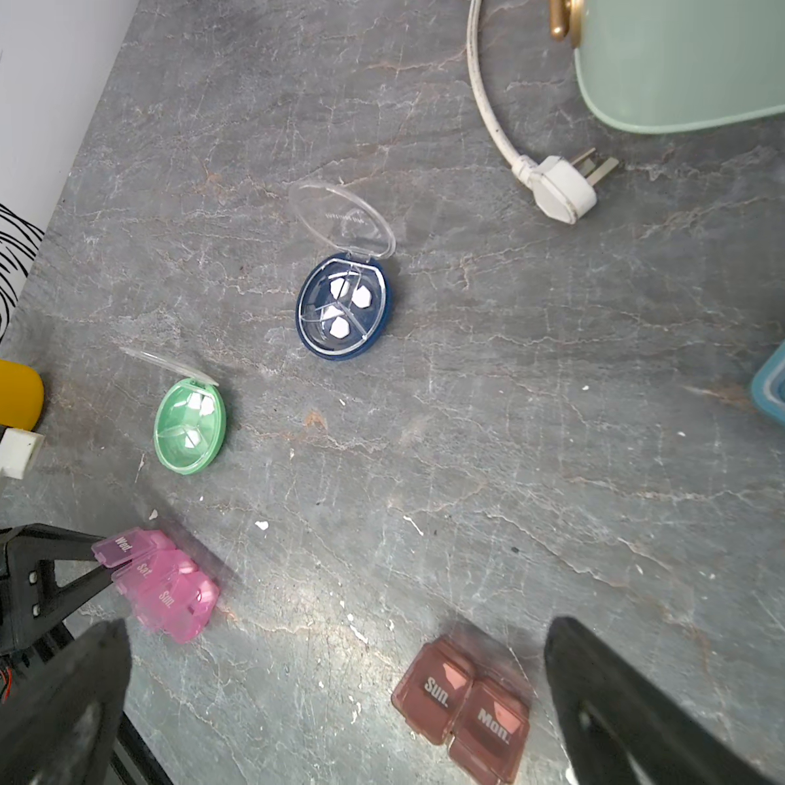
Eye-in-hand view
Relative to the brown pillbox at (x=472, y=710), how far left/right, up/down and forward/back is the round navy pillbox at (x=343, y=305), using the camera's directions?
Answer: left: 2.3 inches, up: 7.8 inches and forward: 4.0 inches
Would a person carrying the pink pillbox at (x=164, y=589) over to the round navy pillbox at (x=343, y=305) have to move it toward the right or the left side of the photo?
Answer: right
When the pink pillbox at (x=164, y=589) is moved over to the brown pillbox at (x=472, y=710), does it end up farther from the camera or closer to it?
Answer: closer
